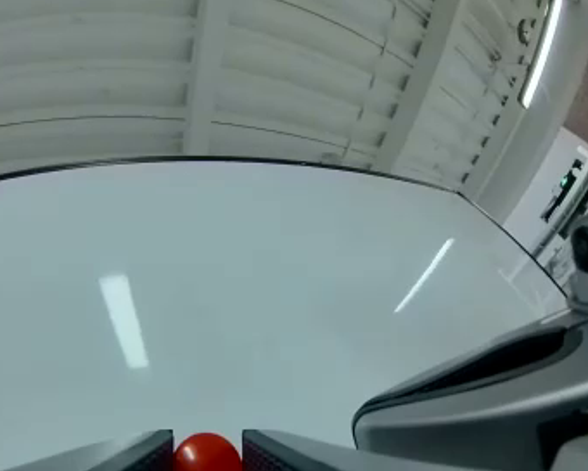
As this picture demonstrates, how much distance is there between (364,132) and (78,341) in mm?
2202

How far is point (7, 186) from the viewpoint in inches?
8.06

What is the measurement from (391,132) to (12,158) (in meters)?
2.51

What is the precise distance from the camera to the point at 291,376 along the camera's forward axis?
0.455ft

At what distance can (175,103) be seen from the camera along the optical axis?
4.248 feet

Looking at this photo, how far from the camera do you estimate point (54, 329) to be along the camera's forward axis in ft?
0.33

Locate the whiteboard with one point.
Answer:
[163,293]

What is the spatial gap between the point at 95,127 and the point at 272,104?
3.267 feet

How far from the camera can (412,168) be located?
2534 mm

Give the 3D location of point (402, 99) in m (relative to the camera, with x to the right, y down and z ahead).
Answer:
(0.841, -1.022, 2.023)

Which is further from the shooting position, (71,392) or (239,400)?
(239,400)

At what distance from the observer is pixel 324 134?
1.88 meters

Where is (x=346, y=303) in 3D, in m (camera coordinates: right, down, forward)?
(0.041, 0.050, 0.202)

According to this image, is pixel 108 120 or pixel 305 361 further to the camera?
pixel 108 120

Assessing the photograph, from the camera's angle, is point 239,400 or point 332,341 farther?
point 332,341

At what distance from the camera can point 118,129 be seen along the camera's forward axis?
3.903 feet

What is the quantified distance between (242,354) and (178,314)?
0.05 metres

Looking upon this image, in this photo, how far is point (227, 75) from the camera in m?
1.35
